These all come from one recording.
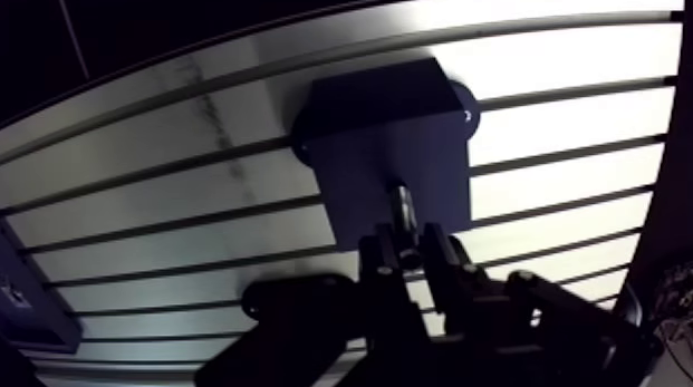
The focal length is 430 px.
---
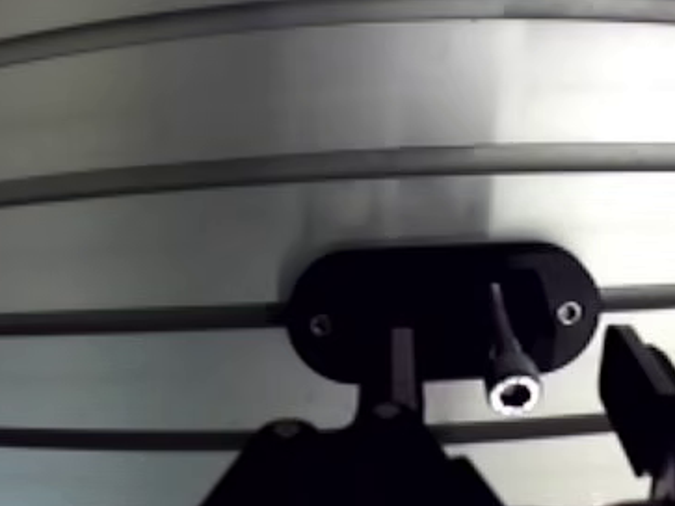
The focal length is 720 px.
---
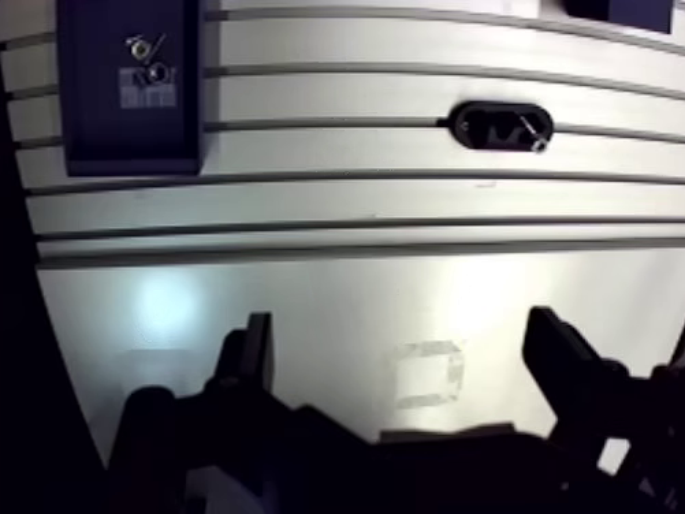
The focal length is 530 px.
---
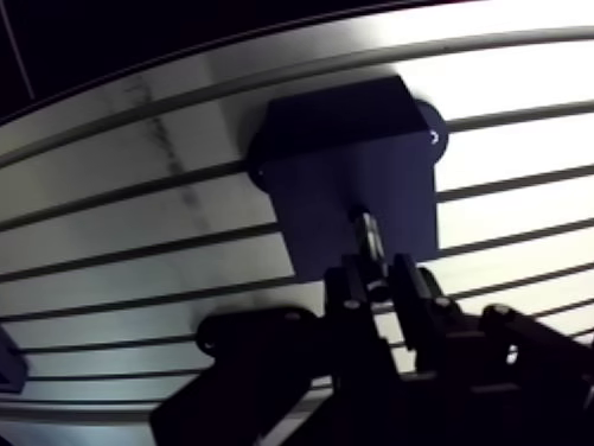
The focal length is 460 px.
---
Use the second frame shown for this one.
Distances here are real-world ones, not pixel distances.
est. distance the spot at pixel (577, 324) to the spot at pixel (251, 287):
11.0 centimetres.
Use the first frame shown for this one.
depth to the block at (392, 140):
19.4 centimetres.
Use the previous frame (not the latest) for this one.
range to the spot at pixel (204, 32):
39.4 centimetres.
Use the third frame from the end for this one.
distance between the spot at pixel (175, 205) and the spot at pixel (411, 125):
8.2 centimetres.
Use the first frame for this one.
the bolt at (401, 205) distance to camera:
19.0 centimetres.
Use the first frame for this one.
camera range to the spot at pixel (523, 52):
23.5 centimetres.
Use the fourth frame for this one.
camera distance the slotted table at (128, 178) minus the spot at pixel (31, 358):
-13.4 centimetres.
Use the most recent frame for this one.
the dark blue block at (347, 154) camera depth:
19.0 centimetres.
